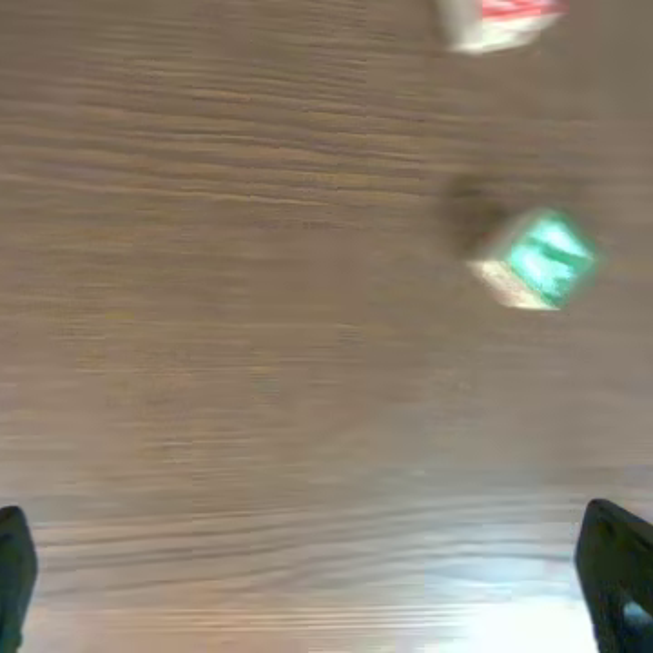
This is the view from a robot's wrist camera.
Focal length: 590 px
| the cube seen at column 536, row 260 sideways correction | 0.090 m right |
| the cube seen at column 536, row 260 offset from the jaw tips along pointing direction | 0.152 m |
